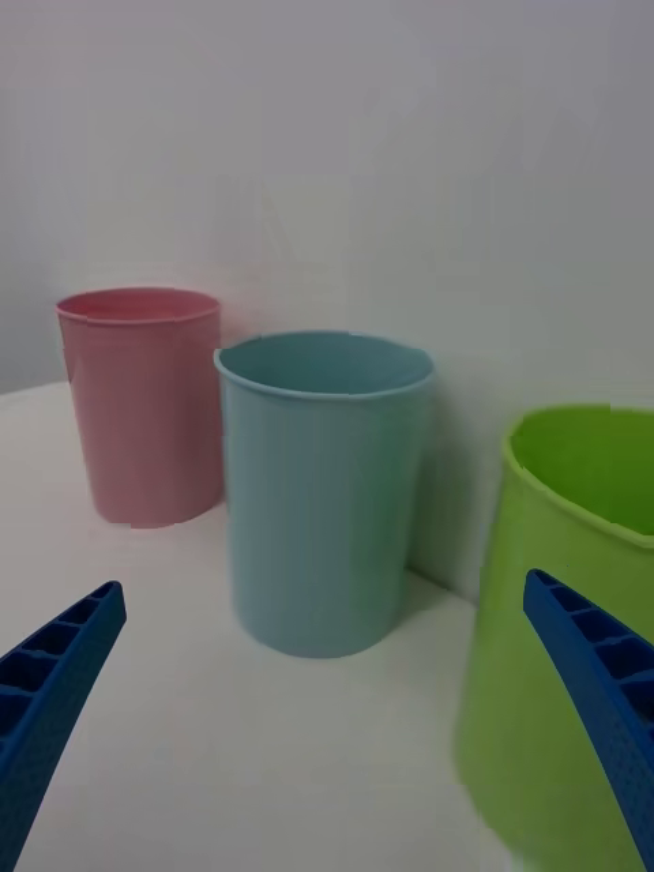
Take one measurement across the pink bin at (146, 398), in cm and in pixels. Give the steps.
Actual size: about 27.1 cm
Edges: (137, 288), (142, 526)
Size in pixels = sqrt((142 - 137)^2 + (526 - 288)^2) = 238 px
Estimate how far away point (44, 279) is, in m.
0.946
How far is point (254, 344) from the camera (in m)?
0.438
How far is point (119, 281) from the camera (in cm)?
76.3
